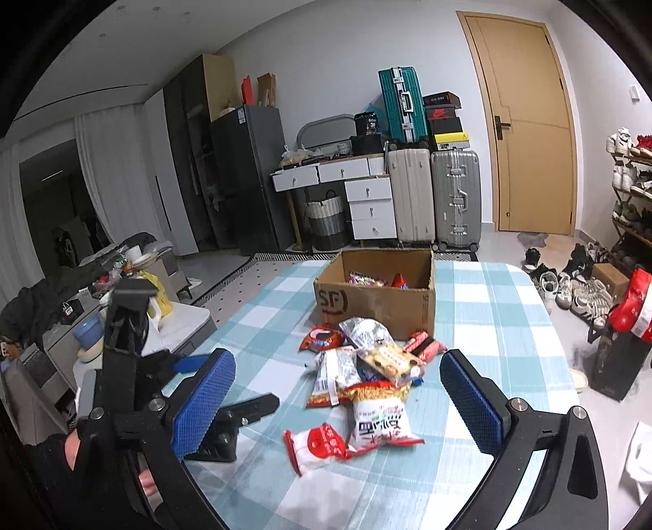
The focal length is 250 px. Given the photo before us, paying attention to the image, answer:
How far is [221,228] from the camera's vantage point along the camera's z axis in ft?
9.075

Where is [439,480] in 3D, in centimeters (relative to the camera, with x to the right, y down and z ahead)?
(12.0, 23.3, 20.6)

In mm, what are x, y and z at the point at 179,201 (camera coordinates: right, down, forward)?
(-2142, -1096, 2762)

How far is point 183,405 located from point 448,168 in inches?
82.72

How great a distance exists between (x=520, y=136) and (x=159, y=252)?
3467 mm

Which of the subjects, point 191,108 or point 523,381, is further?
point 191,108

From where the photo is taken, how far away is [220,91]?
1.915m

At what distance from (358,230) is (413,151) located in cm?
87.8

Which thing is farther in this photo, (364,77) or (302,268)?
(364,77)

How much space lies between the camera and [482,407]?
69 mm

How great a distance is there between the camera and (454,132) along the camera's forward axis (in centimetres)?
165.4

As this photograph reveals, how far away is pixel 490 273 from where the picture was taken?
0.593 m

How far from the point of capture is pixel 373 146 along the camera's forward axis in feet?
6.184

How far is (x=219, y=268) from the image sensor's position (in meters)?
2.624

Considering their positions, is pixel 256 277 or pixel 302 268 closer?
pixel 302 268

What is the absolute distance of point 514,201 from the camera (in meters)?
1.951

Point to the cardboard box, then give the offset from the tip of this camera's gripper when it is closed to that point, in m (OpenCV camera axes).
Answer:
(379, 304), offset (0.071, 0.000, 0.293)

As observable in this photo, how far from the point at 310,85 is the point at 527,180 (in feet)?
7.889
